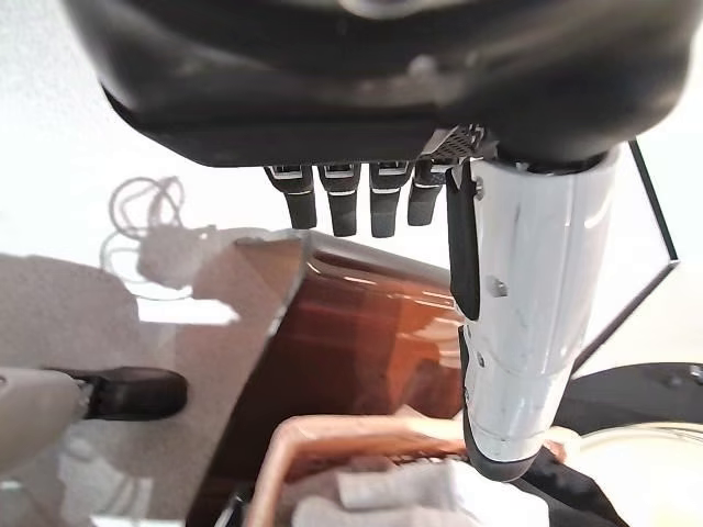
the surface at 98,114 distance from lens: 47.1 cm.
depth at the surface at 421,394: 58.5 cm.
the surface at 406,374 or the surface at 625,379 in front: The surface at 625,379.
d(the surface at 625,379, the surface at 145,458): 61.9 cm.
